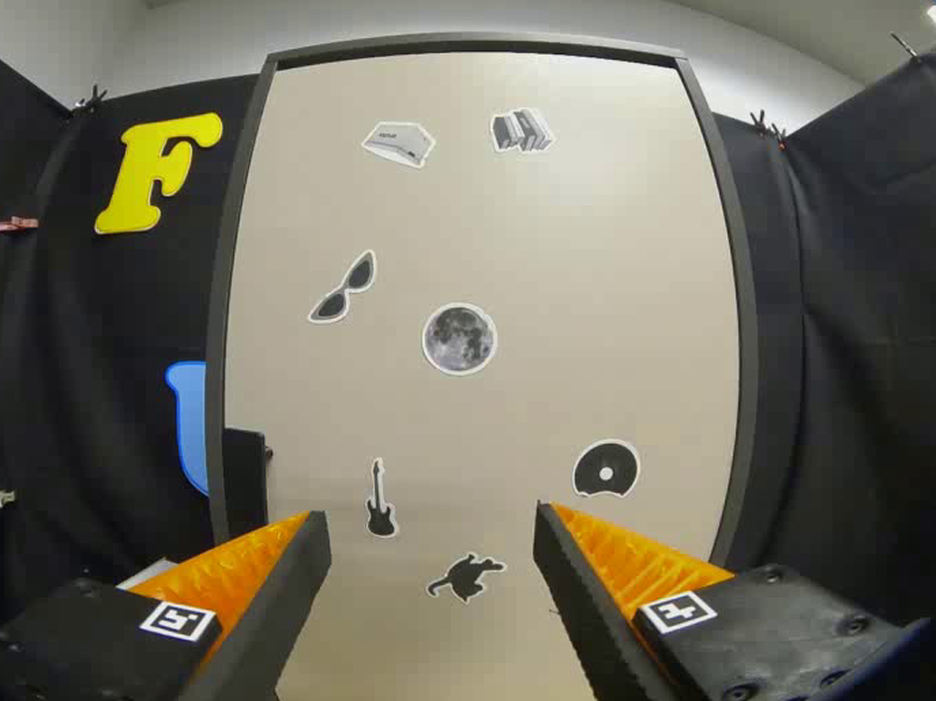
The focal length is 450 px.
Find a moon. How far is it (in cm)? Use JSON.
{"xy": [459, 339], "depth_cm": 26.3}
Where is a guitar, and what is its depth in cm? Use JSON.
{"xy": [376, 507], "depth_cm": 25.3}
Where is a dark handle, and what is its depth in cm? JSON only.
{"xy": [245, 481], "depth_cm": 26.1}
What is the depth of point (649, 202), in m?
0.262
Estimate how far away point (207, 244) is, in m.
0.716
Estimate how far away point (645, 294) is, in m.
0.254
